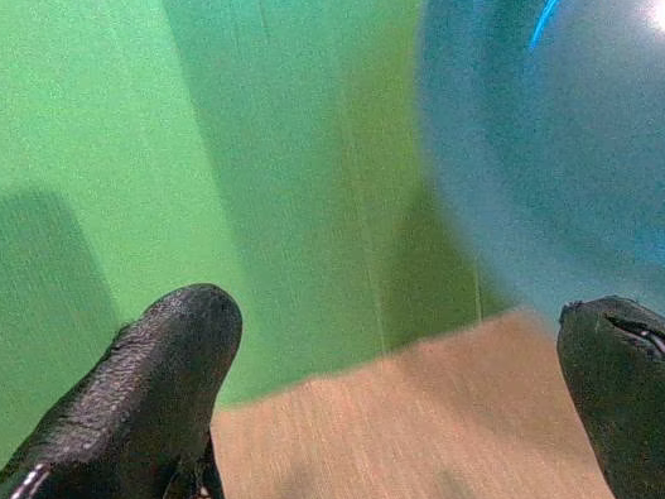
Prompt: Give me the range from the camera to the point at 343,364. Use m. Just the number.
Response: 0.382

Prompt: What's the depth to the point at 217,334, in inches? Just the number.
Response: 3.6

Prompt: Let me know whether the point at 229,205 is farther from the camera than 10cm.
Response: yes

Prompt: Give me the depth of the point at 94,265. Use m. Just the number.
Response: 0.327

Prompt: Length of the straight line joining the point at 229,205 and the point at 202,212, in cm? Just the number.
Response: 1.8

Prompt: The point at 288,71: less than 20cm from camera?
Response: no

